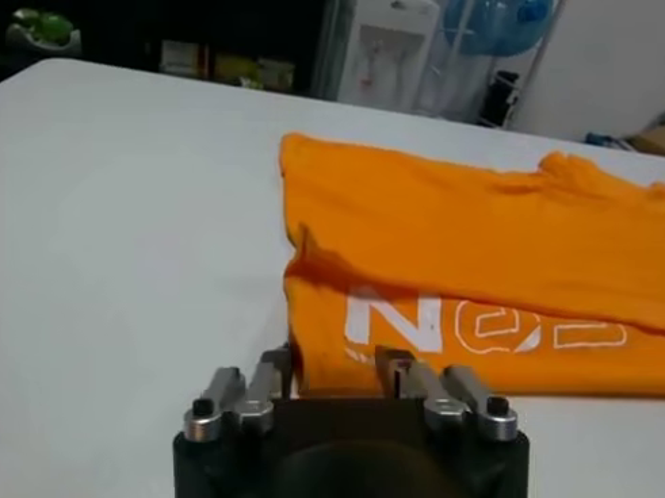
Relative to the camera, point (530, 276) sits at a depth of 337 millimetres.
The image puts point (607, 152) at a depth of 695 millimetres.
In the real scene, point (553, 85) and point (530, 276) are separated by 2159 millimetres, point to point.
